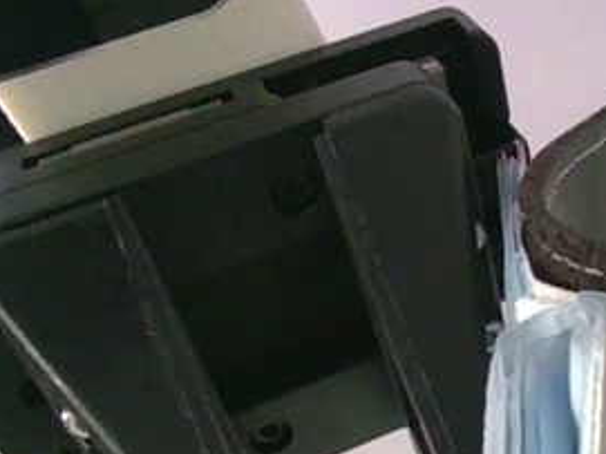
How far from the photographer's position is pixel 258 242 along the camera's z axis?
6.17 inches

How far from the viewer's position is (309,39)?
17.1cm

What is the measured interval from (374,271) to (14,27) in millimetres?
55

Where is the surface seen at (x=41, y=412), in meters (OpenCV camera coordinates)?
(-0.042, 0.031, 0.169)

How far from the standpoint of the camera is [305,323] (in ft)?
0.560

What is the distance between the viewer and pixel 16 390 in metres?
0.165

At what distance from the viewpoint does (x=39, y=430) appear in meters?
0.171

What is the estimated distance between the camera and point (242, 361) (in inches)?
6.81

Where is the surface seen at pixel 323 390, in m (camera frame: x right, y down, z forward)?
(0.004, 0.029, 0.171)

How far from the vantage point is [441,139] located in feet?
0.451

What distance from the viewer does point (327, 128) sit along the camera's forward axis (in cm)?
14.4

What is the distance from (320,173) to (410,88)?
0.75 inches

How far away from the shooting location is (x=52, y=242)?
14.0cm

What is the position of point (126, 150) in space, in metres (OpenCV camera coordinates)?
(-0.025, -0.011, 0.154)
